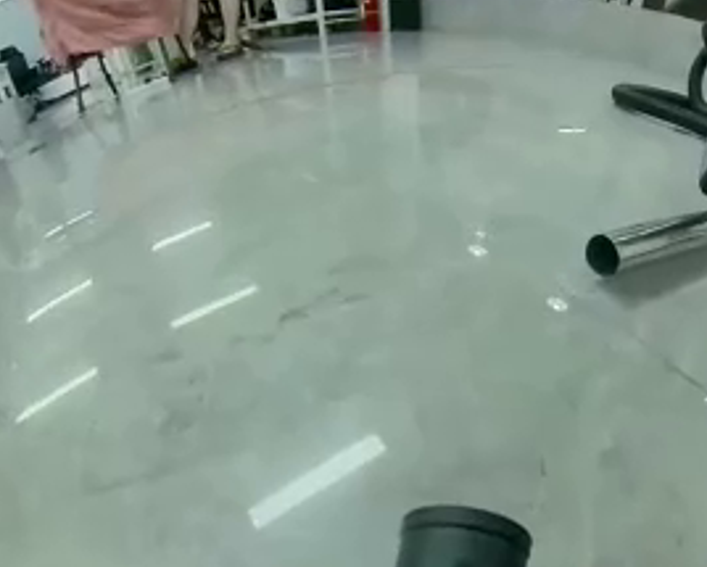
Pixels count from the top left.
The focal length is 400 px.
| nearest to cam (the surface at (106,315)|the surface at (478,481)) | surface at (478,481) |
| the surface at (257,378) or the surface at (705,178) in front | surface at (257,378) |
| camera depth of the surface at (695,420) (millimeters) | 158 |
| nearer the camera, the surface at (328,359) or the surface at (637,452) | surface at (637,452) |
